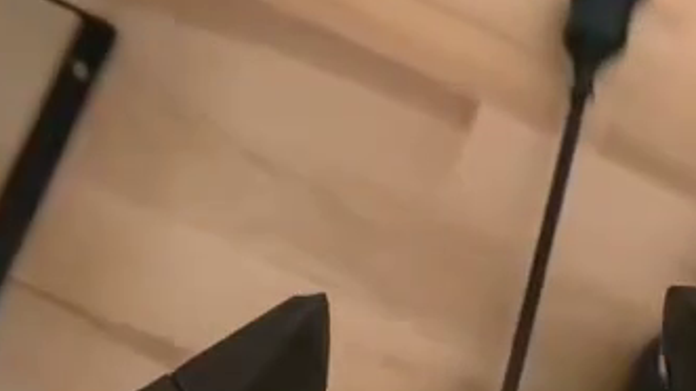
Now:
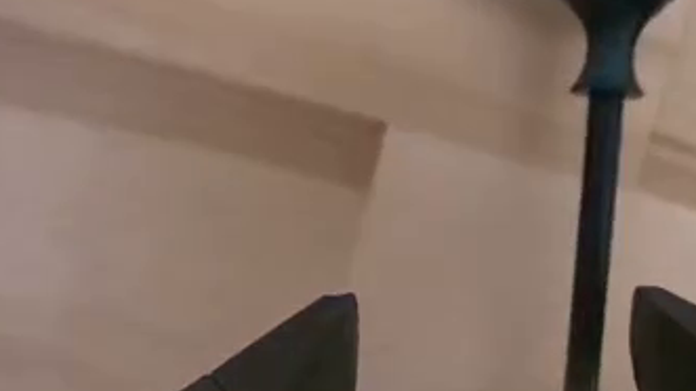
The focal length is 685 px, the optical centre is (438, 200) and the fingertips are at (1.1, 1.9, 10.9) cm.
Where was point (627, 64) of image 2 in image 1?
[589, 82]
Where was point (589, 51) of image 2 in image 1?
[575, 78]
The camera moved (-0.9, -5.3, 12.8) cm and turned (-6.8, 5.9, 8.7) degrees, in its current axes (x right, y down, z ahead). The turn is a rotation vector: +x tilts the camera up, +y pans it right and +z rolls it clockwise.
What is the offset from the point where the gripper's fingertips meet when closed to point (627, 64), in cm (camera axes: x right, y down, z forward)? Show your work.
Match in image 1: (589, 82)
Lens distortion: small
Corrected for the turn = (589, 82) rotated by (6.8, -5.9, -8.7) degrees = (494, -18)
Shift in x = 494 - 627 = -133 px
Pixels from centre = 494 - 438 = 56 px
Depth = (focal length * move right - pixels from centre * move ahead) / shift = (685 * (-0.9) - 56 * 12.8) / (-133) = (-616.5 - 716.8) / (-133) = -1333.3 / (-133) = 10.0 cm
Right of the camera = (x - centre x) * depth / focal length = (627 - 438) * 10.0 / 685 = 2.8 cm
Down from the camera = (y - centre y) * depth / focal length = (64 - 200) * 10.0 / 685 = -2.0 cm
Offset = (right, down, depth) - fingertips = (2.8, -2.0, 10.0) - (1.1, 1.9, 10.9) = (1.7, -3.9, -0.9) cm
Would the fingertips close on that exact spot? no
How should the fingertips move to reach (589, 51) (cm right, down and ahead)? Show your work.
Match in image 1: (575, 78)
Lens distortion: small
Corrected for the turn = (575, 78) rotated by (6.8, -5.9, -8.7) degrees = (480, -20)
Shift in x = 480 - 589 = -109 px
Pixels from centre = 480 - 438 = 42 px
Depth = (focal length * move right - pixels from centre * move ahead) / shift = (685 * (-0.9) - 42 * 12.8) / (-109) = (-616.5 - 537.6) / (-109) = -1154.1 / (-109) = 10.6 cm
Right of the camera = (x - centre x) * depth / focal length = (589 - 438) * 10.6 / 685 = 2.3 cm
Down from the camera = (y - centre y) * depth / focal length = (51 - 200) * 10.6 / 685 = -2.3 cm
Offset = (right, down, depth) - fingertips = (2.3, -2.3, 10.6) - (1.1, 1.9, 10.9) = (1.2, -4.2, -0.3) cm
Would the fingertips close on that exact spot? no
